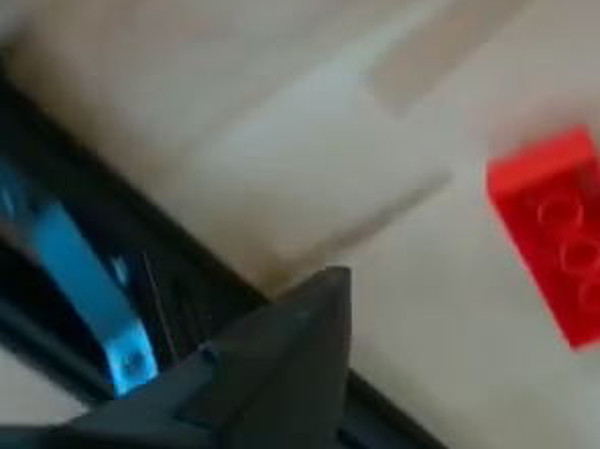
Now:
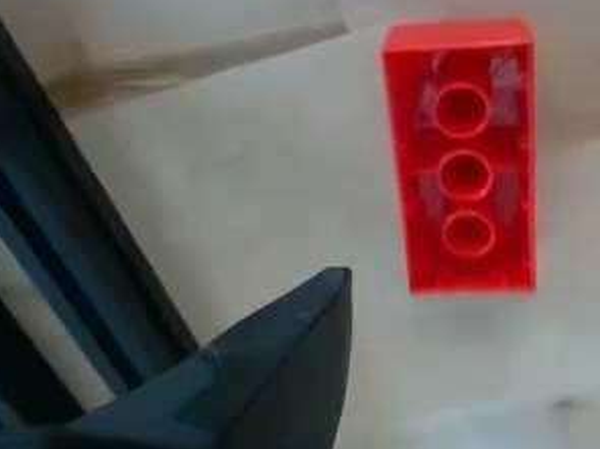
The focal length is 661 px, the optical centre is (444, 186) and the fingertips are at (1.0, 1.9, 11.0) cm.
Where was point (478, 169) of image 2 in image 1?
[590, 248]
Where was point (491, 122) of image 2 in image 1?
[586, 211]
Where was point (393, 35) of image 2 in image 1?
[491, 175]
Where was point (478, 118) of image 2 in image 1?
[575, 215]
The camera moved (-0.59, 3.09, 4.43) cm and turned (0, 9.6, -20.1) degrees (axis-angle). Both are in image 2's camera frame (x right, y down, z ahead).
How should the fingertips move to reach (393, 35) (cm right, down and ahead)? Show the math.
Match in image 1: (491, 175)
Lens distortion: small
Without the rotation = (491, 175) rotated by (0, -9.6, 20.1) degrees = (383, 173)
Disparity in y = 173 − 35 = 138 px
Pixels from centre = 173 − 186 = -13 px
Depth = (focal length × move down − pixels from centre × move ahead) / disparity = (661 × 3.09 − (-13) × 4.43) / 138 = (2042.49 − (-57.59)) / 138 = 2100.08 / 138 = 15.2 cm
Right of the camera = (x − centre x) × depth / focal length = (393 − 444) × 15.2 / 661 = -1.2 cm
Down from the camera = (y − centre y) × depth / focal length = (35 − 186) × 15.2 / 661 = -3.5 cm
From the fingertips = (right, down, depth) − fingertips = (-1.2, -3.5, 15.2) − (1.0, 1.9, 11.0) = (-2.2, -5.4, 4.2) cm
Between the fingers? no
